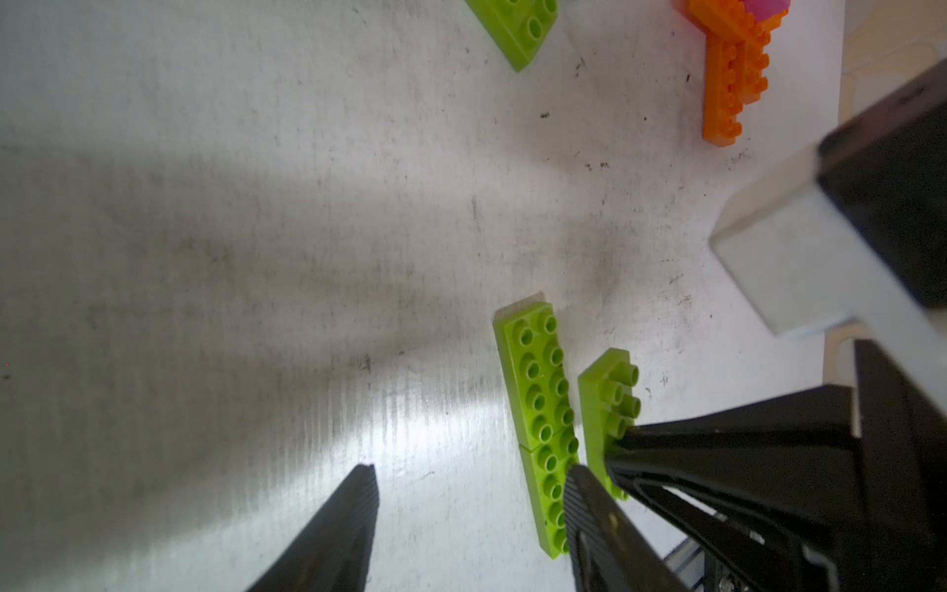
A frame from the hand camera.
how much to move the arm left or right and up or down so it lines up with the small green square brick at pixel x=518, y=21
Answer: 2 cm right, 12 cm up
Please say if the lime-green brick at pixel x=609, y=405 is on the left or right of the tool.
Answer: Right
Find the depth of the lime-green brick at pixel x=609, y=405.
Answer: 16 cm
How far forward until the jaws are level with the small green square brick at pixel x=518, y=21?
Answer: 12 cm
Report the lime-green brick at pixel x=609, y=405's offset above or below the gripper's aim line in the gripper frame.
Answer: 3 cm down
